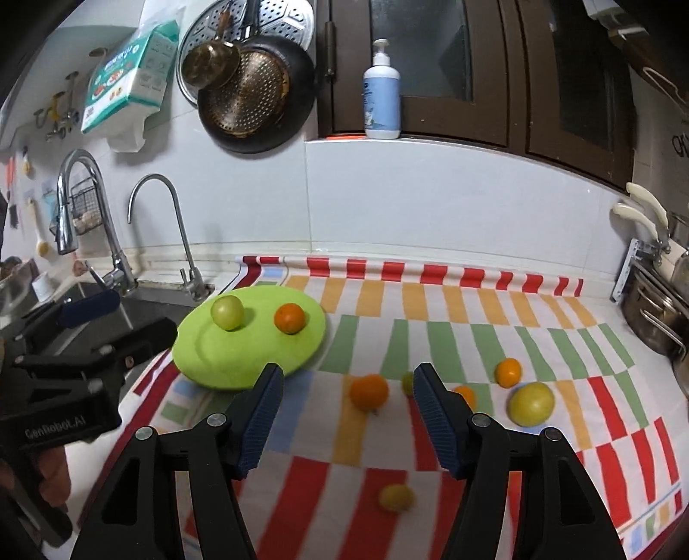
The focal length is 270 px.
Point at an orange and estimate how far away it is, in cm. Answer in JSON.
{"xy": [290, 318], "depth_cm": 33.9}
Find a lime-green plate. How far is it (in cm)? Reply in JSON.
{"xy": [241, 358], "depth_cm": 31.5}
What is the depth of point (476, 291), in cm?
44.7
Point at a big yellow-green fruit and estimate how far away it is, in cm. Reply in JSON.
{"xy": [531, 404], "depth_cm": 20.3}
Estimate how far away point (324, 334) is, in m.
0.360
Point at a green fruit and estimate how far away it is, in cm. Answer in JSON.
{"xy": [227, 313], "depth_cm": 34.0}
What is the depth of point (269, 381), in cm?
10.1
